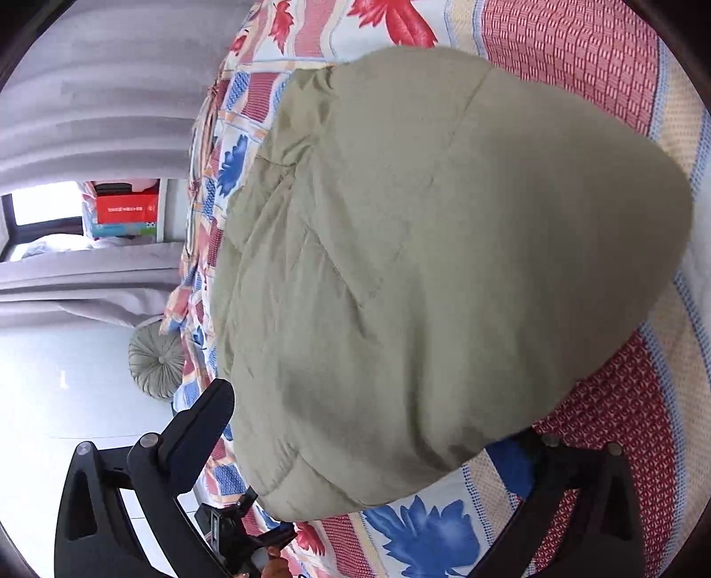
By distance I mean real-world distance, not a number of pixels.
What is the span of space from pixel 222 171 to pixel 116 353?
1082mm

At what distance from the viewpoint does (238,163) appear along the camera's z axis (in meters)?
0.418

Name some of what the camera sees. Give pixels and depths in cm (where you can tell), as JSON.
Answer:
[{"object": "white floor", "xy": [67, 391]}, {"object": "red box", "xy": [127, 207], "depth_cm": 87.6}, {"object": "round grey cushion", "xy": [156, 360], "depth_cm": 97.3}]

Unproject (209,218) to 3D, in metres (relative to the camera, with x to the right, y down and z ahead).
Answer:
(-0.346, -0.215, 0.604)

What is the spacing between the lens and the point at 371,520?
0.667ft

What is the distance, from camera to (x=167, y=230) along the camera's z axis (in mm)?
1026

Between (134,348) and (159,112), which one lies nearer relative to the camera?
(159,112)

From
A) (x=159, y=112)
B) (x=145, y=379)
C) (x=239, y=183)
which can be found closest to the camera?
(x=239, y=183)

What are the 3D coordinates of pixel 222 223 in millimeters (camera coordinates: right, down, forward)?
(-225, -146, 442)

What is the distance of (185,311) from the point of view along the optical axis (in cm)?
87.4

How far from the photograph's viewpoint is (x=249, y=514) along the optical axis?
57.8 centimetres

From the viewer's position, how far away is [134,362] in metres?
0.912

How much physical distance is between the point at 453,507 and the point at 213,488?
2.734 ft

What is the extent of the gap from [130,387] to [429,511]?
4.250ft

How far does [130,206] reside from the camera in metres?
0.884

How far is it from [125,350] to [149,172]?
0.812 metres

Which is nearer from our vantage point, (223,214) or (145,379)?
(223,214)

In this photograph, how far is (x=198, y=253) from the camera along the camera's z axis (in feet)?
2.371
